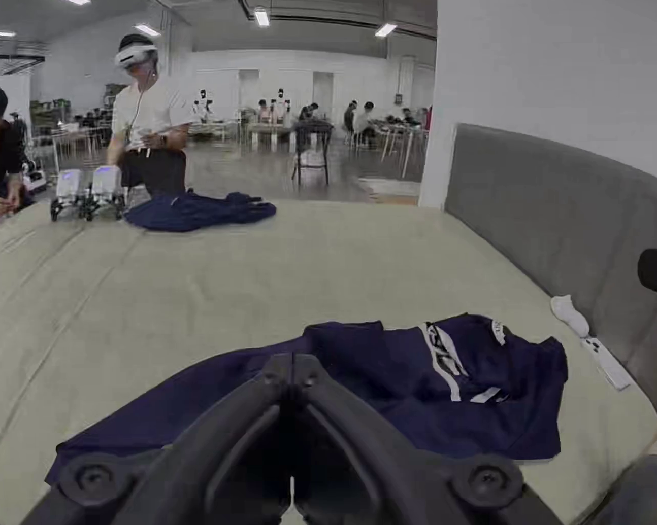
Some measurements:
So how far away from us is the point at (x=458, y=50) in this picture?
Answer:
106.7 centimeters
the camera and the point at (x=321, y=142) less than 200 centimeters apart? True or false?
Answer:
false
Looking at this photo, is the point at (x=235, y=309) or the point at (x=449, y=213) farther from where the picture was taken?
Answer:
the point at (x=449, y=213)
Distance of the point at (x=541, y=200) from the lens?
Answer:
65.7 centimeters
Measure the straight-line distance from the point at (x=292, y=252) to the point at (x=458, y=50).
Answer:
128.6 centimeters
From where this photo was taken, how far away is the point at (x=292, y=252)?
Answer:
71.9 centimeters
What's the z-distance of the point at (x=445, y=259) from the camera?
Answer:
76.5 centimeters
